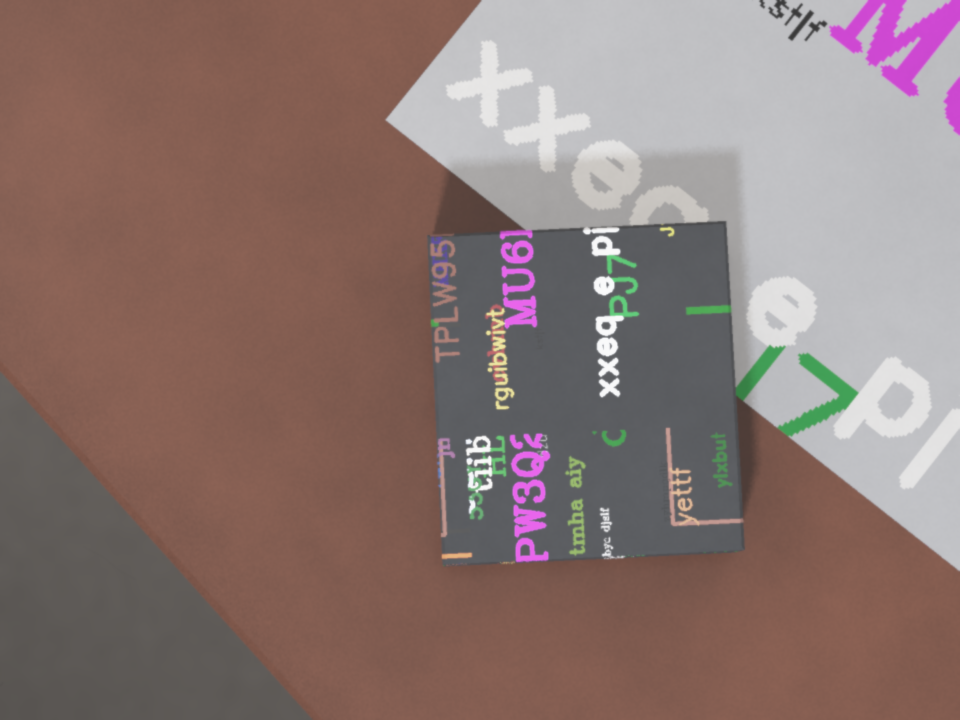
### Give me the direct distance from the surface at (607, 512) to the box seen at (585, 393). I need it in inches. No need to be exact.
It's about 1 in.

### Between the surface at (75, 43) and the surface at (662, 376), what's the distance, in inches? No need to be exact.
The distance is about 7 in.

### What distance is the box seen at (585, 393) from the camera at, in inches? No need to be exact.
I'd estimate 26 in.

